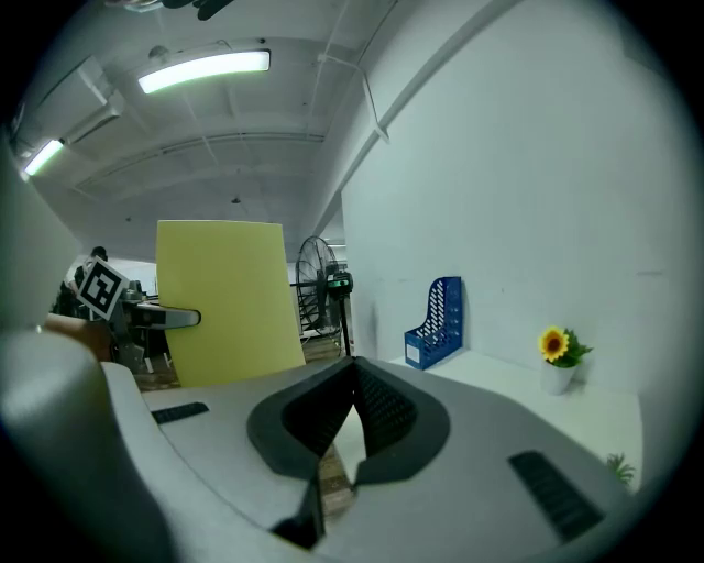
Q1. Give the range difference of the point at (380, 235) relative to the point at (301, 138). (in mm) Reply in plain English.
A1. Depth difference is -979 millimetres.

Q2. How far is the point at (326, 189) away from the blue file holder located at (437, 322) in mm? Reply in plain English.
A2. Around 2349 millimetres.

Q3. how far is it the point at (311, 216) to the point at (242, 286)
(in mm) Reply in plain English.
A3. It comes to 3504 millimetres.

